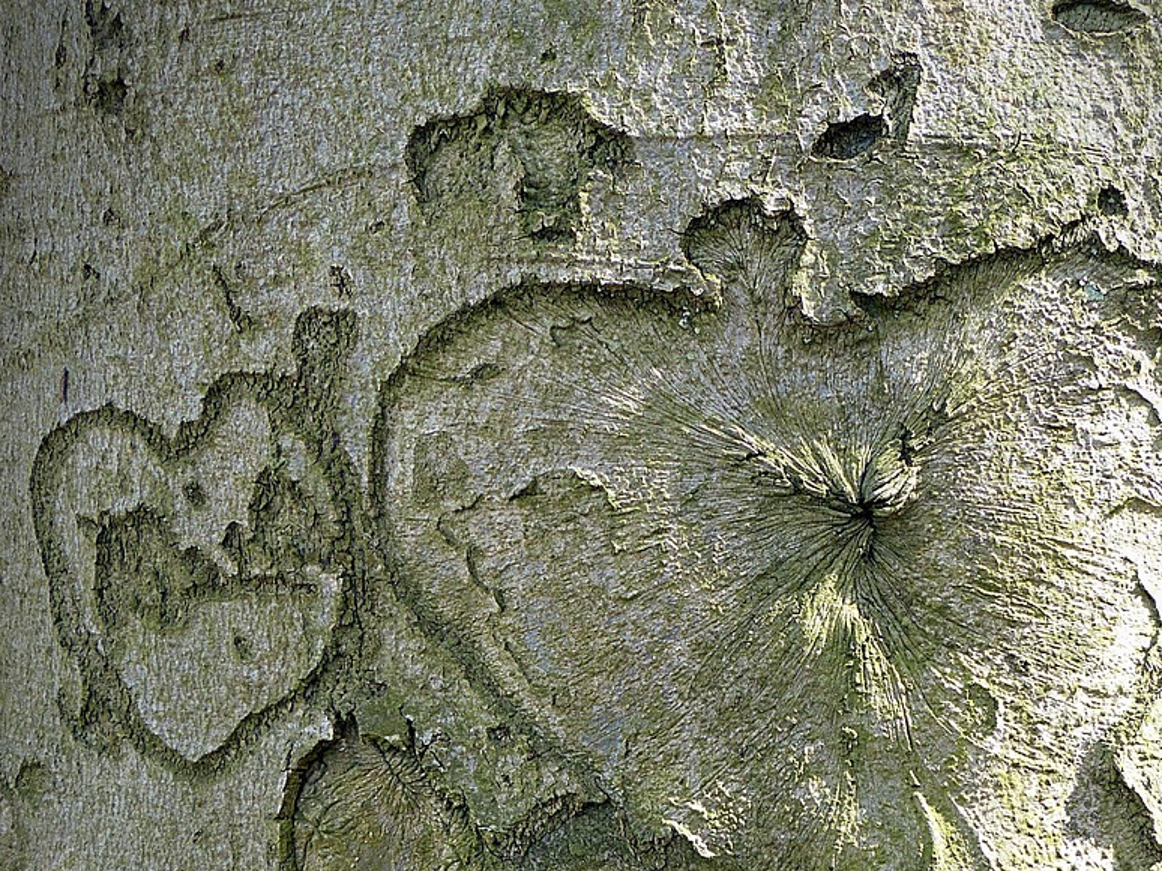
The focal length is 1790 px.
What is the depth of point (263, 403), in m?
0.495
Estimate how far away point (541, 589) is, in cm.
48.3
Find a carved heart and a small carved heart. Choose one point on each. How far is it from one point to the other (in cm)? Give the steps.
Carved heart: at (817, 542), depth ≈ 47.6 cm
Small carved heart: at (191, 562), depth ≈ 50.5 cm
Gap across the image ≈ 17.5 cm
Depth gap = 50.5 - 47.6 = 2.9 cm
Distance = √(gap across the image² + depth gap²) = √(17.5² + 2.9²) = 17.7 cm
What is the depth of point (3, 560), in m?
0.532
